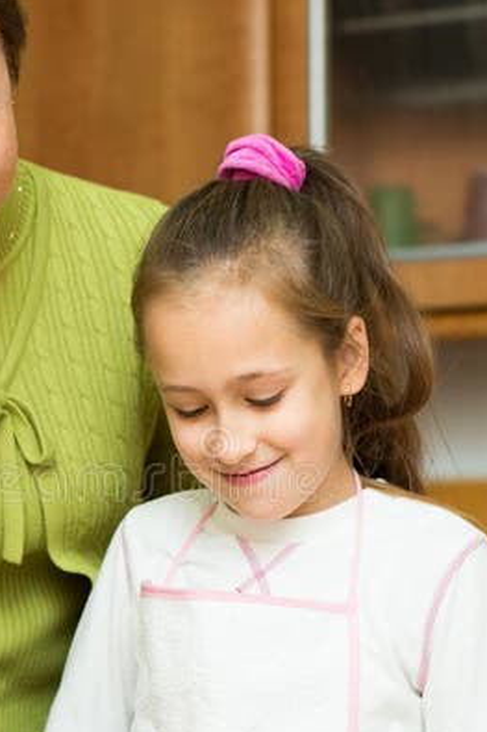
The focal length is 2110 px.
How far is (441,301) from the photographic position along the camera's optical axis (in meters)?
2.57

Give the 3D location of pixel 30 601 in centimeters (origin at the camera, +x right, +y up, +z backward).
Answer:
(-16, -18, -161)

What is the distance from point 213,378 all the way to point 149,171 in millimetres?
1370

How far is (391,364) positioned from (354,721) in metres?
0.29

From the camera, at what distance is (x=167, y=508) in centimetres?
156

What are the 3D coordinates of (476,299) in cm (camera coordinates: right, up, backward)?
(28, 8, -256)

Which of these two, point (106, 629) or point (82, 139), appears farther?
point (82, 139)

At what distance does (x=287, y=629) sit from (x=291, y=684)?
4 centimetres

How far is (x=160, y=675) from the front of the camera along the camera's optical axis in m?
1.47

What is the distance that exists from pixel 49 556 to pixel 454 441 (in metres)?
1.34

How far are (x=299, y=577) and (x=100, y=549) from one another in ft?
0.72

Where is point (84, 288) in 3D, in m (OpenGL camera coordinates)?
(-0.12, 0.06, -1.64)

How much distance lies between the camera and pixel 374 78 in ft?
8.87

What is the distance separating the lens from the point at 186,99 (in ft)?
8.94

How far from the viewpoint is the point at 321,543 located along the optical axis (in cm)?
148

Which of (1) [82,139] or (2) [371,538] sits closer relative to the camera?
(2) [371,538]

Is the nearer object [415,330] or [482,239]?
[415,330]

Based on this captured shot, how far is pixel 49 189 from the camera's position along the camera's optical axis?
5.50ft

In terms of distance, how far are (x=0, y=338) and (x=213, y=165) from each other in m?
1.15

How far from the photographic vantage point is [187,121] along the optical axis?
272 cm

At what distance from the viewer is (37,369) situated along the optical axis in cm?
161
